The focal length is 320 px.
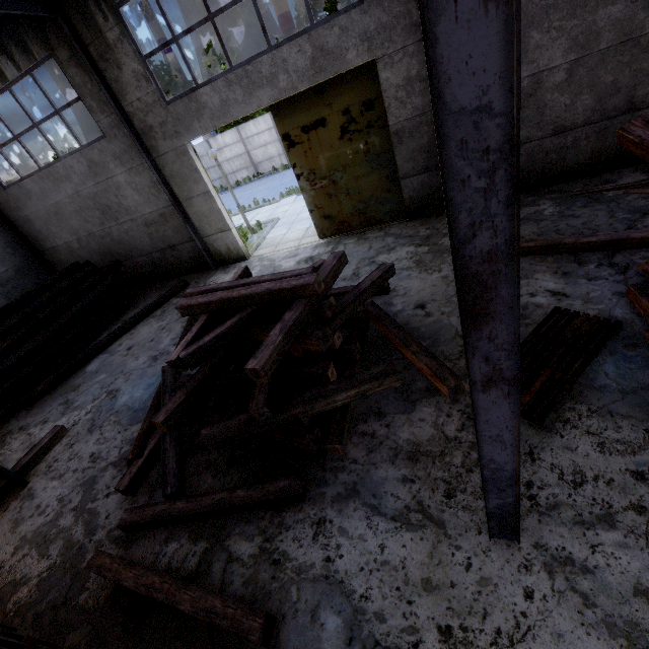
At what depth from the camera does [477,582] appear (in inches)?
114

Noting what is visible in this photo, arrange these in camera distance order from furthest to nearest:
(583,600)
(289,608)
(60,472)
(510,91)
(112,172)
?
1. (112,172)
2. (60,472)
3. (289,608)
4. (583,600)
5. (510,91)

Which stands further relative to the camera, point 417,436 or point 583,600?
point 417,436

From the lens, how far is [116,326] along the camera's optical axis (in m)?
10.9

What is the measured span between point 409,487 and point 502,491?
4.57 ft

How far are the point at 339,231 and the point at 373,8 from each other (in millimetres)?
5099

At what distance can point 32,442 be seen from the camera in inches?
281

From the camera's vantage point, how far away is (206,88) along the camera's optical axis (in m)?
8.32

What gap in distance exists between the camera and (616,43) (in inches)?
248

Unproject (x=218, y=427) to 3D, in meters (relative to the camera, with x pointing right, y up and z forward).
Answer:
(-1.37, -1.33, 4.21)

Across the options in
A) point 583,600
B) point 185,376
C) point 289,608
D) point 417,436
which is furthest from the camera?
point 185,376

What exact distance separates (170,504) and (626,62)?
11278 millimetres

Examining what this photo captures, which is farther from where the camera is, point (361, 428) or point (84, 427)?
point (84, 427)

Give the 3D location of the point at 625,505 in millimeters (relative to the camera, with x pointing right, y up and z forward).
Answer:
(2729, -1643, 2945)

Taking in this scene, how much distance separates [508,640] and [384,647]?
3.26 feet

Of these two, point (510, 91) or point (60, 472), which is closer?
point (510, 91)

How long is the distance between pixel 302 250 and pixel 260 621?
29.5ft

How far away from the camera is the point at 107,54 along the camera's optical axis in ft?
27.2

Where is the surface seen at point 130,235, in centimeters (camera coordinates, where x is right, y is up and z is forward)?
(-714, 326, 1193)

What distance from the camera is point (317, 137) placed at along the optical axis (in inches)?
342

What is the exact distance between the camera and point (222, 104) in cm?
848

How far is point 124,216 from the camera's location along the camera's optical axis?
11.4 m

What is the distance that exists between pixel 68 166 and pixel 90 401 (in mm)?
8124
